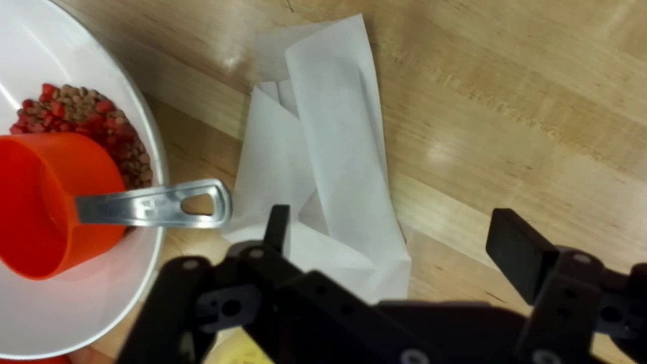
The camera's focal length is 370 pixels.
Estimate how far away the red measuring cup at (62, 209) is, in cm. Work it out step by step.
Physical span ~ 6.9 cm
Opposite edges: (62, 132), (62, 271)
Span in the image = 271 - 132 = 139 px
Distance from the camera = focal length * physical span / span in the image = 370 * 6.9 / 139 = 18.4 cm
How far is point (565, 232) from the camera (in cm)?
20.7
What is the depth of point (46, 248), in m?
0.21
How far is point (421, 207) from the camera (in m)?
0.21
